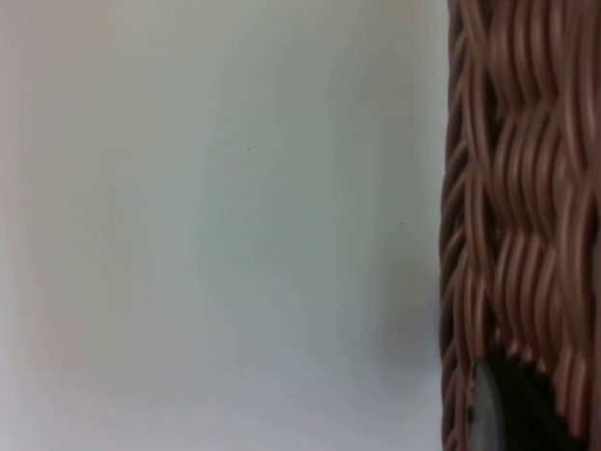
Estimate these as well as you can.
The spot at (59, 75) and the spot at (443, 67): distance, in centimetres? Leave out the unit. 20.2
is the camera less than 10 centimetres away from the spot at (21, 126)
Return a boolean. false
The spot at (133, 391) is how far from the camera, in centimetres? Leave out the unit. 26.6
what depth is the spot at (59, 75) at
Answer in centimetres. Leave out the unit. 24.7
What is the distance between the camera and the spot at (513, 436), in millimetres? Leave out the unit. 111
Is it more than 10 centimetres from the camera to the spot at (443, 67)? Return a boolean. true
